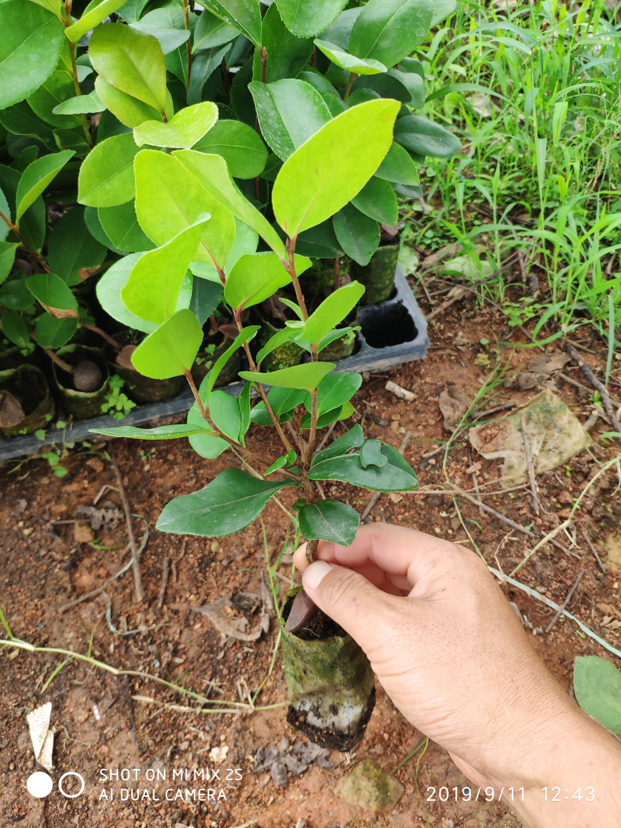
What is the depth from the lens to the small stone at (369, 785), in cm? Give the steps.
Opposite edges: (347, 774), (393, 806)
Actual size parallel to the image plane ~ 3.6 cm
Size in the image = sqrt((393 - 347)**2 + (806 - 774)**2) = 56 px
Focal length ~ 620 px
Depth = focal length * actual size / size in the image = 620 * 3.6 / 56 = 39.9 cm
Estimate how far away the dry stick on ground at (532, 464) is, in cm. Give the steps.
Opposite edges: (521, 415), (538, 515)
Actual size parallel to the image plane ~ 8.2 cm
Size in the image = sqrt((538 - 521)**2 + (515 - 415)**2) = 101 px
Depth = focal length * actual size / size in the image = 620 * 8.2 / 101 = 50.3 cm
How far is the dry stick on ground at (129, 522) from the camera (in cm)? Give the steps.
Opposite edges: (115, 458), (140, 601)
Actual size parallel to the image plane ~ 11.4 cm
Size in the image = sqrt((140 - 115)**2 + (601 - 458)**2) = 145 px
Depth = focal length * actual size / size in the image = 620 * 11.4 / 145 = 48.7 cm
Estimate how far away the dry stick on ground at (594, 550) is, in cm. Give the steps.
Opposite edges: (582, 529), (605, 573)
Actual size parallel to the image plane ~ 3.7 cm
Size in the image = sqrt((605 - 582)**2 + (573 - 529)**2) = 50 px
Depth = focal length * actual size / size in the image = 620 * 3.7 / 50 = 45.9 cm
